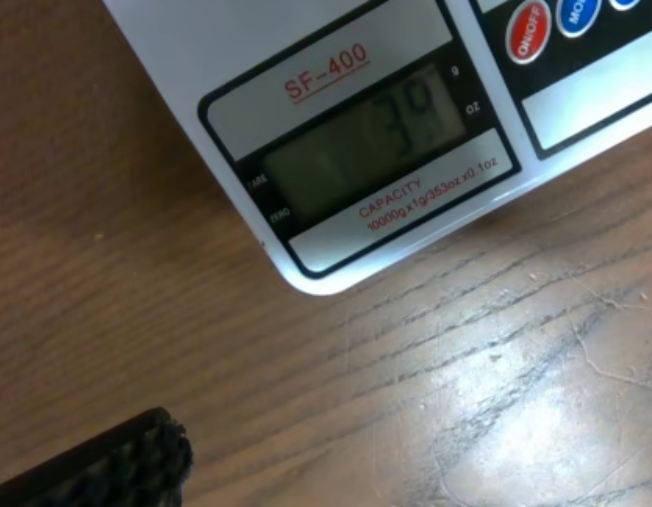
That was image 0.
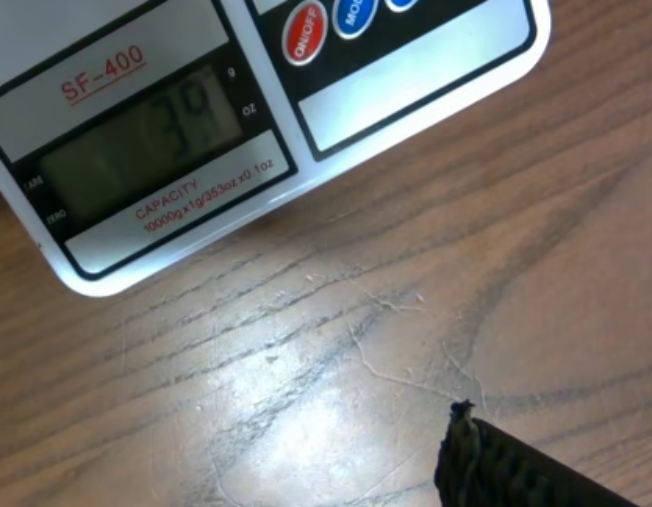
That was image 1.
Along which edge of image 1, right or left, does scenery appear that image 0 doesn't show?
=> Right.
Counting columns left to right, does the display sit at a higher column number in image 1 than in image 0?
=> No.
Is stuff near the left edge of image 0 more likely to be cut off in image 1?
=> Yes.
